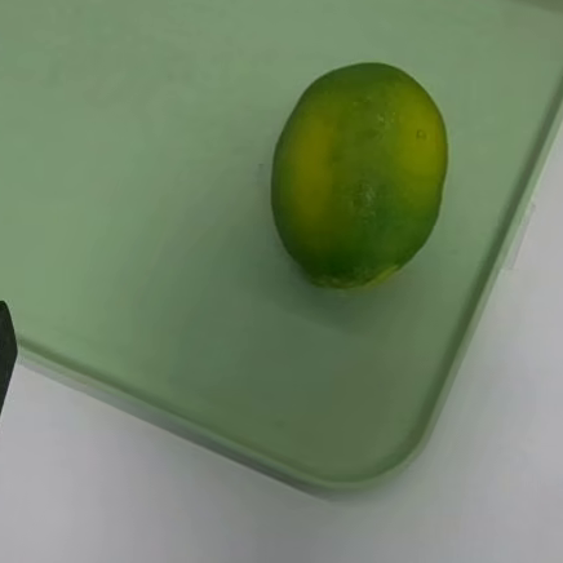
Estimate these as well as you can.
Between the pale green tray and the fruit, the more distant from the lens is the pale green tray.
The width of the fruit is 6.0 cm.
